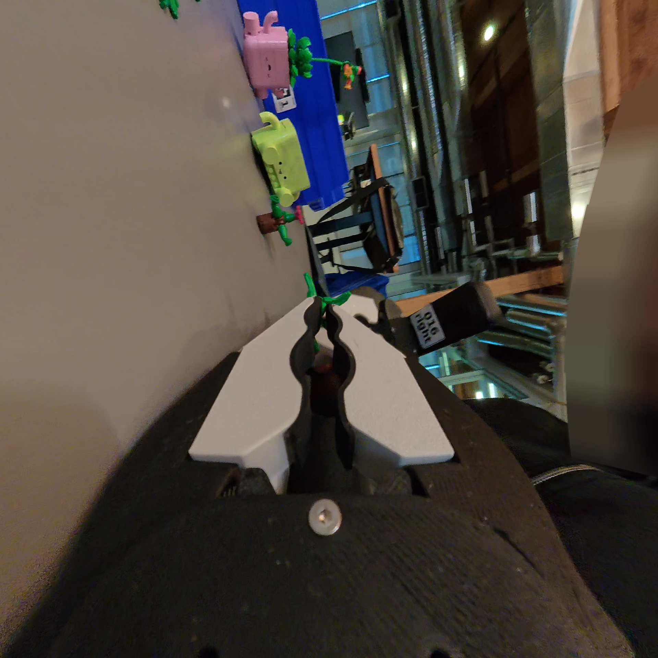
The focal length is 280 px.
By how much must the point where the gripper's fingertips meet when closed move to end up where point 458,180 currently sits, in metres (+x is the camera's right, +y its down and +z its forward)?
(2.049, -2.338, 4.208)

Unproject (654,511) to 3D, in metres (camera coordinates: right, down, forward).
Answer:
(0.230, 0.129, 0.195)

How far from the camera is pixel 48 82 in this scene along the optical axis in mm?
68

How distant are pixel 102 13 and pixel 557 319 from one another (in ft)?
10.487

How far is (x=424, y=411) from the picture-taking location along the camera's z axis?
75 millimetres

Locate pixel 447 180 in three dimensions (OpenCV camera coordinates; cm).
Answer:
(212.9, -266.3, 494.8)

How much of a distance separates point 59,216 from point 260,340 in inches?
2.41

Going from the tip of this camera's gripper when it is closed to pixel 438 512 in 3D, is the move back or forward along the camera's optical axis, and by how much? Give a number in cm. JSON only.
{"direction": "back", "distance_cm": 10.2}

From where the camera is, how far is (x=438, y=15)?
12.987ft

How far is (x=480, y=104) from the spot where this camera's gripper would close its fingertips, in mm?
5393

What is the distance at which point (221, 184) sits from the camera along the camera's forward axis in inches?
6.71

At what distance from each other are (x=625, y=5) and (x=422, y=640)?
13.915 feet

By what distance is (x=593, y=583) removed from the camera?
0.158 metres

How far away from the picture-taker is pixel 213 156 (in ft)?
0.549

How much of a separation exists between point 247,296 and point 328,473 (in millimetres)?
129

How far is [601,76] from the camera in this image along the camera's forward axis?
95.29 inches

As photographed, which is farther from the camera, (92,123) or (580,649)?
(92,123)

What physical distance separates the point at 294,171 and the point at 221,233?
186mm

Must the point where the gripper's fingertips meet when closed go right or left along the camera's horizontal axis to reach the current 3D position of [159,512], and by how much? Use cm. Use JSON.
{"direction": "left", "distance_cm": 3.3}

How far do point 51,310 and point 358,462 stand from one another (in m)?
0.080

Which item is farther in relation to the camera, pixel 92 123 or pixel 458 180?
pixel 458 180

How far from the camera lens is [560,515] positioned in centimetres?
20.1

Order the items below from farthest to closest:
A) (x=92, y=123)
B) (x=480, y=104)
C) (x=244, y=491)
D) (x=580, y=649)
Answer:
(x=480, y=104), (x=92, y=123), (x=244, y=491), (x=580, y=649)

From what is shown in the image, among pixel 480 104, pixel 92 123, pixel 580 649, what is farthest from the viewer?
pixel 480 104

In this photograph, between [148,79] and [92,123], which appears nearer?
[92,123]

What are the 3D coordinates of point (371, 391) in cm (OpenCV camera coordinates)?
(1.3, 1.8, 8.1)

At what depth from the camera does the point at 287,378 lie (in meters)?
0.086
